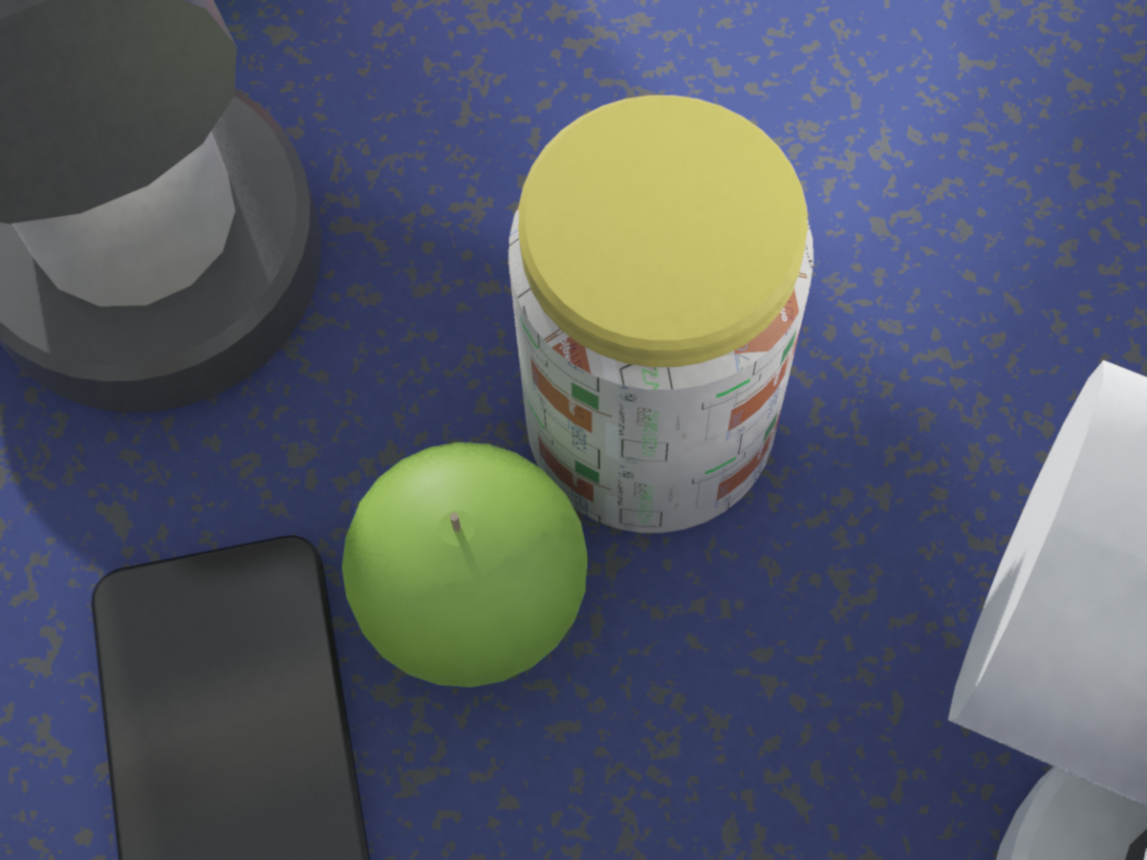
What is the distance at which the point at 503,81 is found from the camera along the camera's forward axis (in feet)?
2.20

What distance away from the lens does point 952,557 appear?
0.60m

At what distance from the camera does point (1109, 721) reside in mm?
455

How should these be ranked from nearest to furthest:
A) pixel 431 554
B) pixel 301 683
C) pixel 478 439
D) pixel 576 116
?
pixel 431 554
pixel 301 683
pixel 478 439
pixel 576 116

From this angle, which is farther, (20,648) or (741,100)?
(741,100)

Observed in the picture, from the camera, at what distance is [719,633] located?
590 millimetres

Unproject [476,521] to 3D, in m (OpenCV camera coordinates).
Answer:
(-0.029, 0.027, 0.532)

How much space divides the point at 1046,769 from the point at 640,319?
216mm

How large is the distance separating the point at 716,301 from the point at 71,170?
18.0 cm

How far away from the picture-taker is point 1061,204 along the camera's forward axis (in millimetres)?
648

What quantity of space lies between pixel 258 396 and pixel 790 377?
0.609 ft

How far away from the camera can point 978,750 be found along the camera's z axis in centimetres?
57.4

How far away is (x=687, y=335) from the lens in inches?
18.50

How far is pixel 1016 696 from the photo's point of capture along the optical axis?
1.512 ft

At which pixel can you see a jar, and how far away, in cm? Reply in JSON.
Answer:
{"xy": [658, 308], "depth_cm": 47.3}

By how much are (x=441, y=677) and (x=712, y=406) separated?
0.397ft

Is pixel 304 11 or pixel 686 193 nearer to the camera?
pixel 686 193

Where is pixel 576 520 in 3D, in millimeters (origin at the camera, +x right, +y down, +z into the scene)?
(1, 28, 558)
